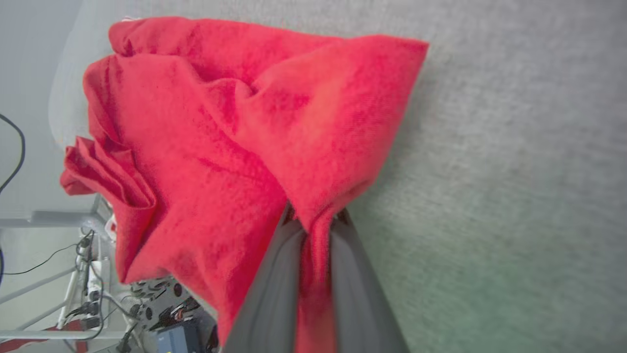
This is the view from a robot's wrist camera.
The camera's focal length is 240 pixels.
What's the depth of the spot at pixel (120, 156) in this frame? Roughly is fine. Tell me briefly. Maybe 17 cm.
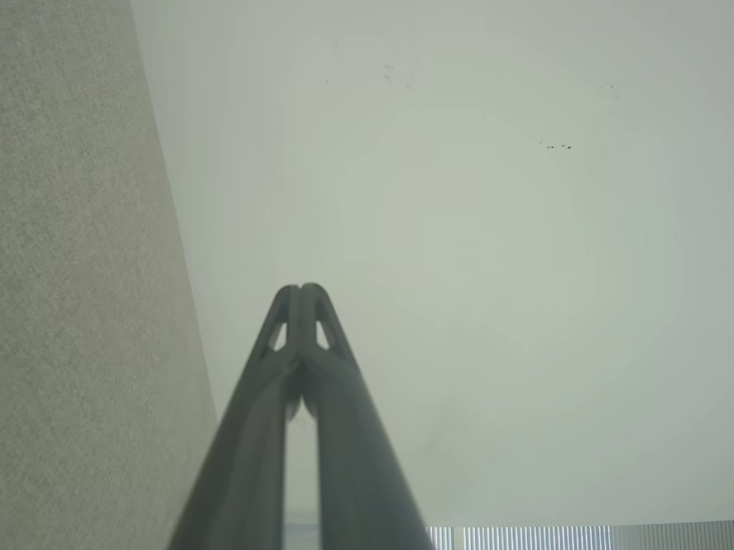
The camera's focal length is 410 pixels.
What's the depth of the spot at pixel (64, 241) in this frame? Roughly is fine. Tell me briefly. Maybe 20 cm.
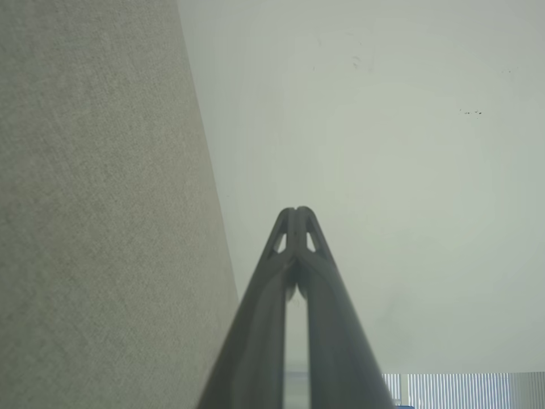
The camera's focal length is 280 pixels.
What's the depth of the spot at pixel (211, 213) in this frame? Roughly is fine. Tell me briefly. Maybe 43 cm.
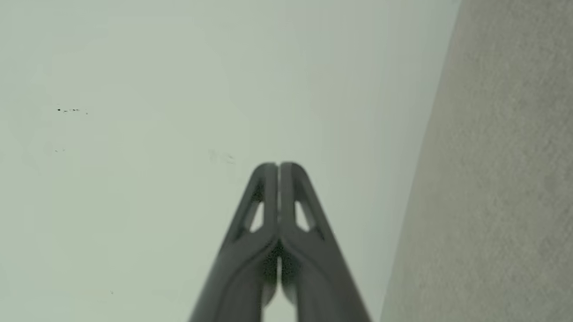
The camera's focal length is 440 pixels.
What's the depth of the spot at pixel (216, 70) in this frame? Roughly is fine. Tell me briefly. Maybe 62 cm.
